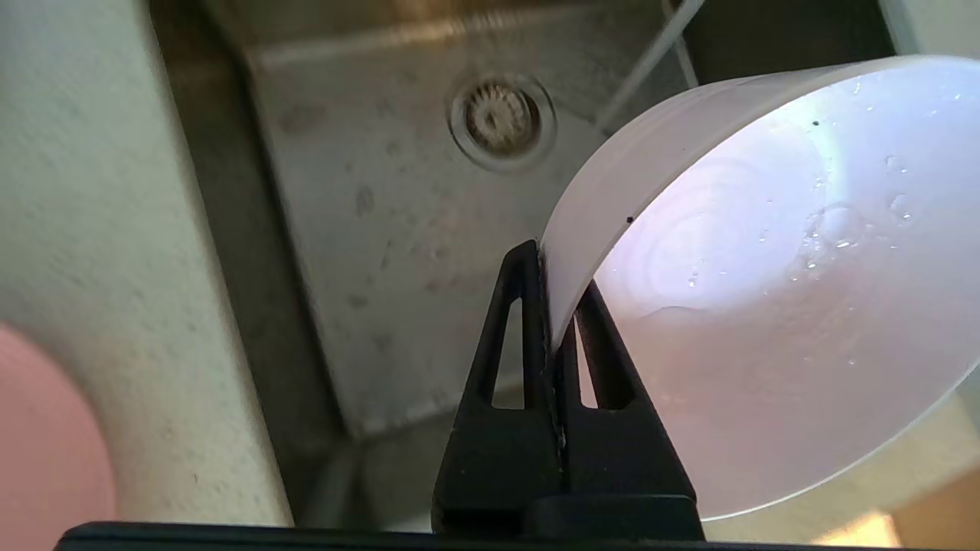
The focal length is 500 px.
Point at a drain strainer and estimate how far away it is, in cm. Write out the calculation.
Location: (501, 113)
Edge pixels: (450, 127), (554, 117)
Apparent size = sqrt((554 - 450)^2 + (127 - 117)^2) = 104 px
Real size: about 11.5 cm
Depth = focal length * real size / apparent size = 500 * 11.5 / 104 = 55.3 cm
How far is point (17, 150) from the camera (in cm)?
23.1
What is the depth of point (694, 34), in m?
0.56
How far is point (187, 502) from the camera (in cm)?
23.3
